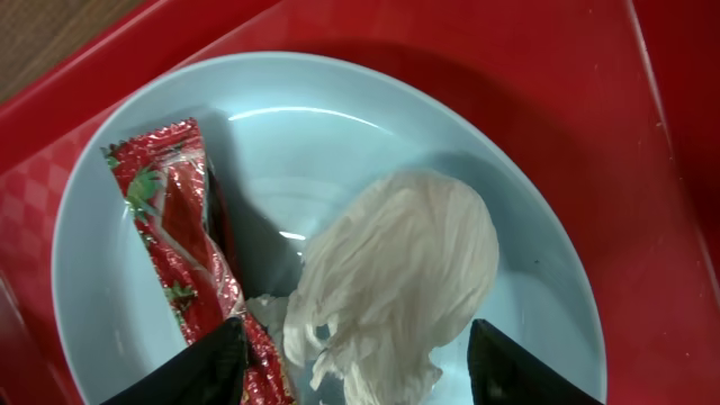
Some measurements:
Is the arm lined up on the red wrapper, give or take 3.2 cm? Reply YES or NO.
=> NO
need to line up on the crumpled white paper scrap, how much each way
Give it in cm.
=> right by 1.0 / up by 1.1
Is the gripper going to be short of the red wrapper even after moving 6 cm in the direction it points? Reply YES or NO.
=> NO
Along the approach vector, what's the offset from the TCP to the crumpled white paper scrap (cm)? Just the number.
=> 1.0
